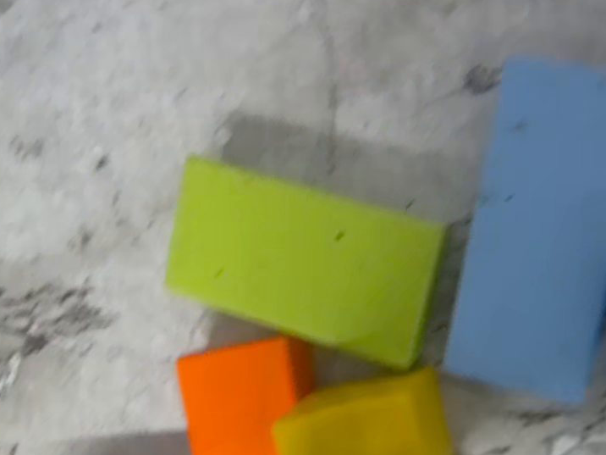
Question: Between pixel (408, 79) and the green brick near (304, 262), how far is it, in inches? Format: JSON
Answer: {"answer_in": 1.8}

Question: Between pixel (545, 226) and pixel (421, 230), how far is it, in inches? Format: JSON
Answer: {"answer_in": 1.0}

Question: Between pixel (14, 107) and pixel (349, 53), how far is it, in inches? Format: JSON
Answer: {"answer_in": 3.8}

Question: Between pixel (159, 226) and pixel (548, 435), how far is it, in inches? Format: JSON
Answer: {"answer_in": 4.3}

Question: If I'm looking through this camera, how far away is the green brick near (304, 262), in inches? Format: JSON
Answer: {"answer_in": 5.0}

Question: For this photo, is pixel (548, 435) or pixel (14, 107) closer to the camera? Format: JSON
Answer: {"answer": "pixel (548, 435)"}

Question: Do you think pixel (349, 53) or pixel (545, 226) is closer to the camera? Format: JSON
Answer: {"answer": "pixel (545, 226)"}

Question: camera to pixel (421, 230) longer than camera to pixel (159, 226)? Format: JSON
Answer: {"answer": false}

